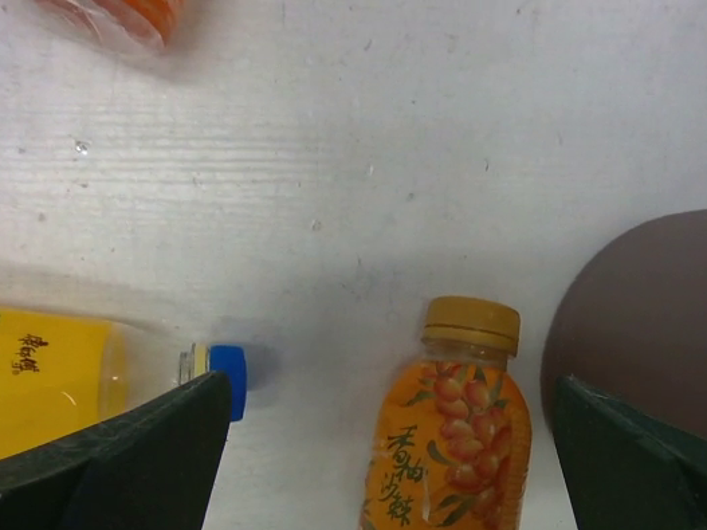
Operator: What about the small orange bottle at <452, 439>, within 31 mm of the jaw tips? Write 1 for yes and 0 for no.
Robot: 0
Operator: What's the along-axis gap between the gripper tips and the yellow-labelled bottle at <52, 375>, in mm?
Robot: 12 mm.
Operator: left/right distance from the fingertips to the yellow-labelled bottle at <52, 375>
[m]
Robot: 0.108 m to the left.
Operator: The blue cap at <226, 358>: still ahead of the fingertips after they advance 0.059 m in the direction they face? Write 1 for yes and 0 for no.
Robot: 0
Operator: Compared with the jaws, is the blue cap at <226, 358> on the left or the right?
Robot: Left.
